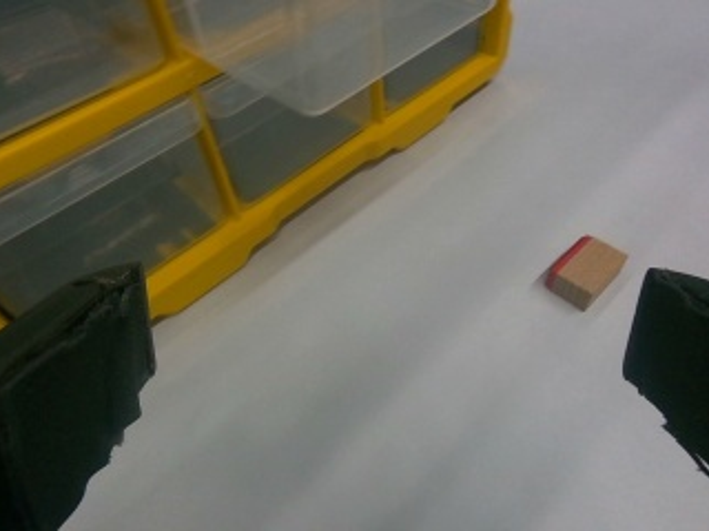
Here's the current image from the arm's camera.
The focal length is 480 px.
1. Find the distance between the small wooden block near (586, 271) and the camera.
The photo places the small wooden block near (586, 271) at a depth of 24.7 centimetres.
2. Please tell me the depth of the point at (317, 490) as seen from the camera.
The distance from the camera to the point at (317, 490) is 20.4 centimetres.
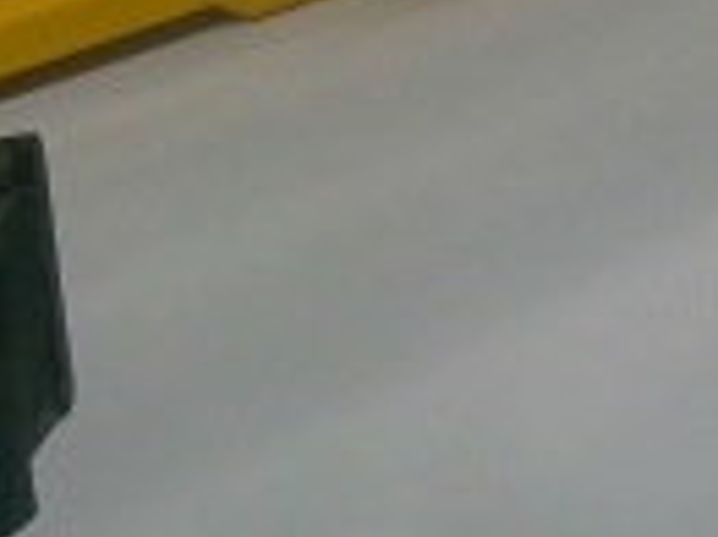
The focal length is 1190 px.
3. Find the distance between the point at (589, 167) and the camera.
The photo places the point at (589, 167) at a depth of 26.7 centimetres.
4. Please tell me the depth of the point at (594, 254) as seen from the camera.
The distance from the camera to the point at (594, 254) is 24.9 centimetres.
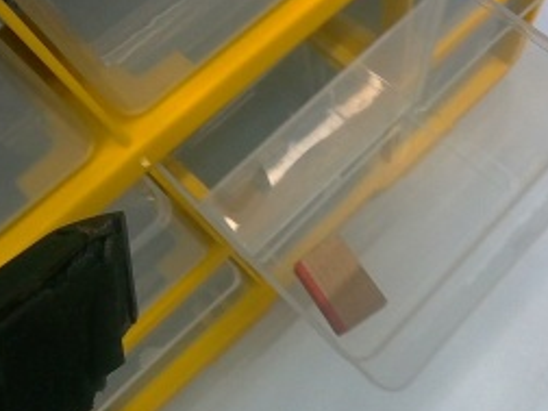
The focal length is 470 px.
5. Find the distance between the point at (531, 362) and the camera.
The photo places the point at (531, 362) at a depth of 28.6 centimetres.
6. Please tell me the depth of the point at (449, 35) as seen from the camera.
The distance from the camera to the point at (449, 35) is 17.6 centimetres.
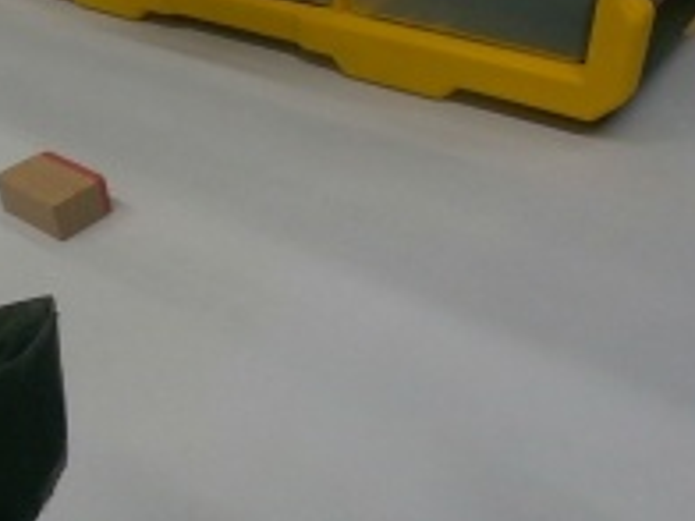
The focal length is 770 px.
7. Find the distance between the point at (484, 310) and the camera.
The photo places the point at (484, 310) at a depth of 23.4 centimetres.
8. Please tell me the depth of the block near (51, 193) as seen from the camera.
The distance from the camera to the block near (51, 193) is 26.4 centimetres.
